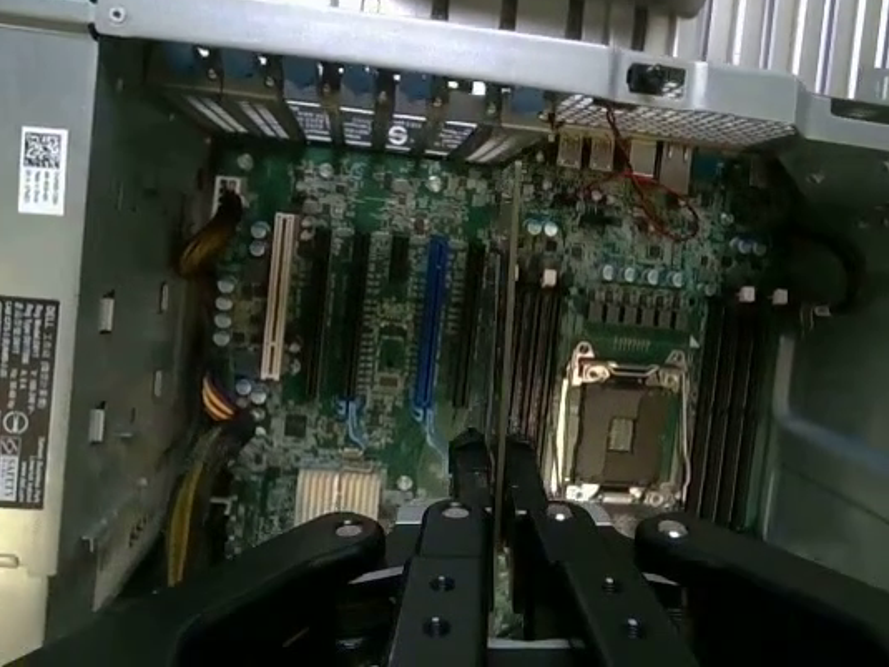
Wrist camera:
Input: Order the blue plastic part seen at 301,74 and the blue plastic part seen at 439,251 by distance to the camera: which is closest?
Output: The blue plastic part seen at 301,74
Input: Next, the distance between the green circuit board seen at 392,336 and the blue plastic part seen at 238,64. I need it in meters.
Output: Roughly 0.175 m
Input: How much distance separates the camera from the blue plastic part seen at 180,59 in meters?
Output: Roughly 0.228 m
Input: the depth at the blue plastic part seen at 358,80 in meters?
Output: Roughly 0.230 m
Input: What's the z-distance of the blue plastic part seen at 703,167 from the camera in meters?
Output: Roughly 0.368 m
